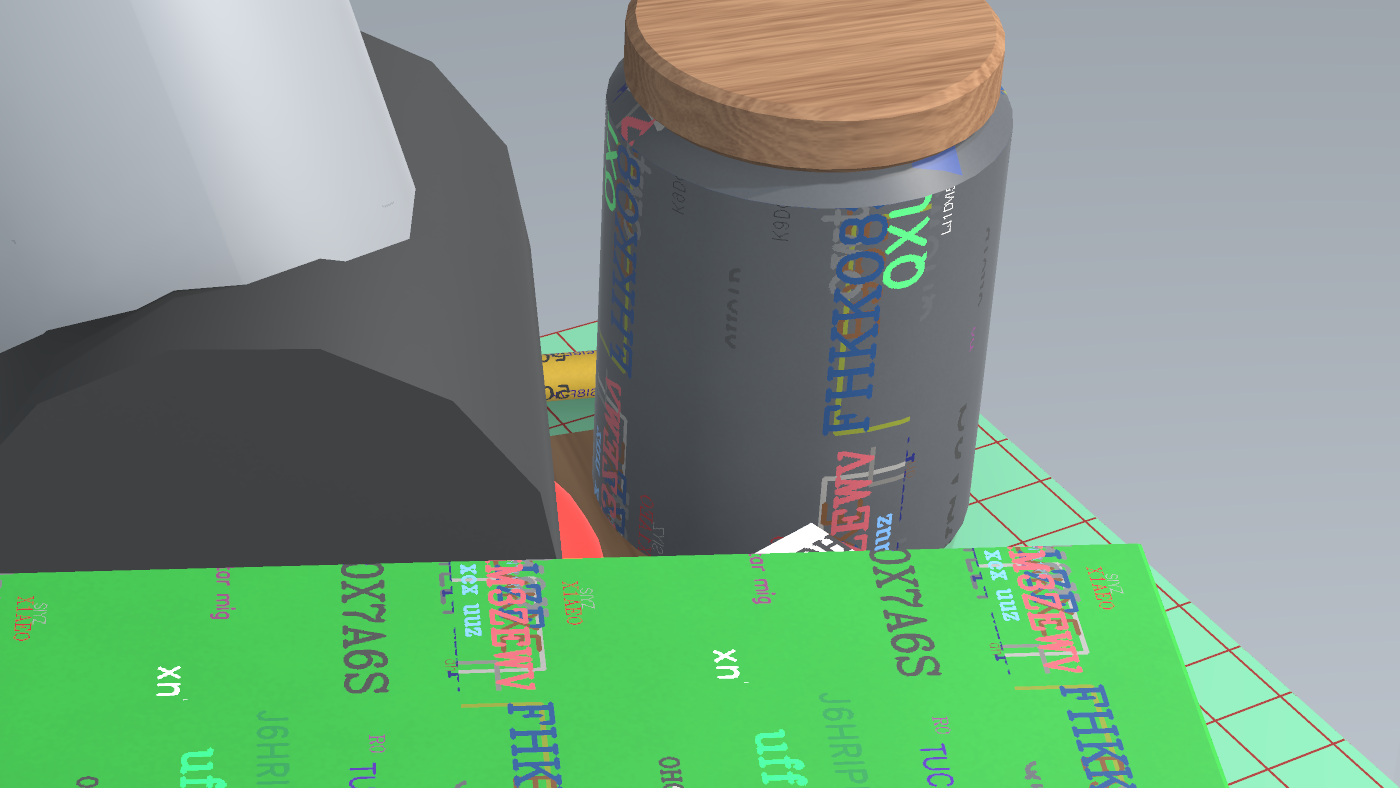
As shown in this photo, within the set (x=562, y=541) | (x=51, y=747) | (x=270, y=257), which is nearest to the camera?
(x=51, y=747)

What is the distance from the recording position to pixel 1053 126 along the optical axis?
276.6 centimetres

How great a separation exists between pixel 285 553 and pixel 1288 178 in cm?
231.3

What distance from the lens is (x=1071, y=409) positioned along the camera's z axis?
2.416m

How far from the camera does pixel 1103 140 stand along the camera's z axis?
2.751 metres

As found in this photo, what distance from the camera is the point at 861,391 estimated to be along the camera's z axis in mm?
680

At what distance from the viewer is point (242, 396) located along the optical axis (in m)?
0.459

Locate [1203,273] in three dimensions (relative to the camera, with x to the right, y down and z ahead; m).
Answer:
(0.397, -0.095, 2.583)

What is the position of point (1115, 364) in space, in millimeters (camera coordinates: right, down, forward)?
(313, -22, 2469)

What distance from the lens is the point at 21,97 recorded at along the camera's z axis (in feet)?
1.464

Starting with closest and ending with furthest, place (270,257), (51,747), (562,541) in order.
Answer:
1. (51,747)
2. (270,257)
3. (562,541)

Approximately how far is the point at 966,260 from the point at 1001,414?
173.7 cm

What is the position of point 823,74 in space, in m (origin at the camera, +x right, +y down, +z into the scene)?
(0.025, -0.064, 0.657)

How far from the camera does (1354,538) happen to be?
2.300 m

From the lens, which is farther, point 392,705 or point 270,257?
point 270,257

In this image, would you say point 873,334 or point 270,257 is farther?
point 873,334

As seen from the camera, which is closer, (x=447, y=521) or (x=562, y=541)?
(x=447, y=521)

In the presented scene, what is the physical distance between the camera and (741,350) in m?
0.674

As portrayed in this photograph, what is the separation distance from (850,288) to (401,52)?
151 millimetres

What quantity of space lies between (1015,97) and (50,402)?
2.390m

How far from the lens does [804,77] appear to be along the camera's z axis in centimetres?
65.6

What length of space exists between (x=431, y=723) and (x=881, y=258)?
30.5 centimetres

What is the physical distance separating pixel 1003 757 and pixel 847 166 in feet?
0.961
